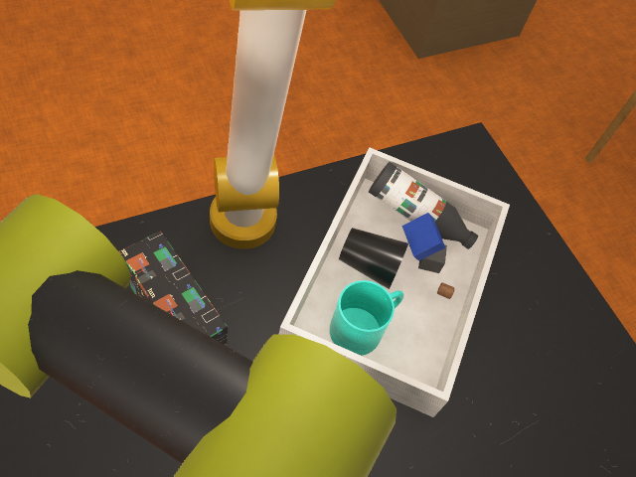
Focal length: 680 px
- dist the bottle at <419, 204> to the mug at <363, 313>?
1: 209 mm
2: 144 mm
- 1
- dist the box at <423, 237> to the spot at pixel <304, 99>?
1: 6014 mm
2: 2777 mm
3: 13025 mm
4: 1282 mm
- 4
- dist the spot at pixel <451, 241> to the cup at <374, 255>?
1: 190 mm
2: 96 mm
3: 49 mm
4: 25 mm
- 1
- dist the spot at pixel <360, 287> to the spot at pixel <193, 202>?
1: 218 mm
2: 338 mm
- 2
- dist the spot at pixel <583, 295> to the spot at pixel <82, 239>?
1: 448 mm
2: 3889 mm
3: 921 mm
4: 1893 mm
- 3
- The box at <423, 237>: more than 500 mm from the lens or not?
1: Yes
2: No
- 1
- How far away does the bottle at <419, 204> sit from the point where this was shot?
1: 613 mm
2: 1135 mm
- 2
